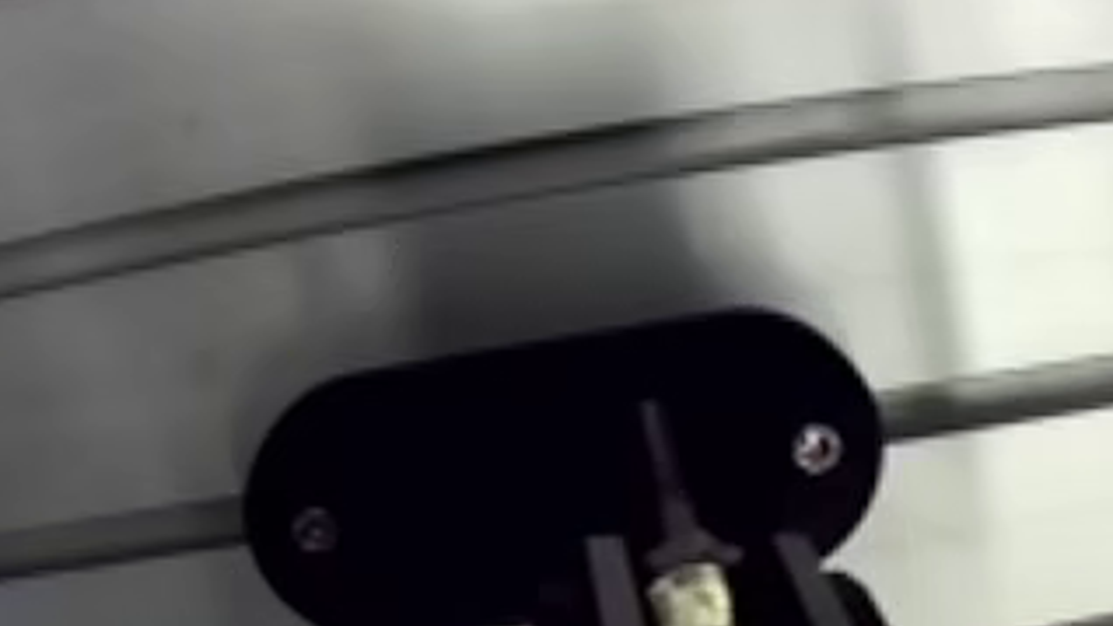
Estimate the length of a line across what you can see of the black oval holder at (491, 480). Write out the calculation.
True span ≈ 10.3 cm
Edges: (247, 532), (881, 421)
Span in pixels = sqrt((881 - 247)^2 + (532 - 421)^2) = 644 px
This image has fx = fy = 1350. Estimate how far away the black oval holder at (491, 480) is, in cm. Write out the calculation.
Distance = focal length * true span / span in pixels = 1350 * 10.3 / 644 = 21.6 cm
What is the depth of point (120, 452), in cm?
22.4
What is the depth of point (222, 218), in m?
0.22
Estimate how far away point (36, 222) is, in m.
0.21
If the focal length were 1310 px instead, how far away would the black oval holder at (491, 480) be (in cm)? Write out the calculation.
Distance = focal length * true span / span in pixels = 1310 * 10.3 / 644 = 21.0 cm
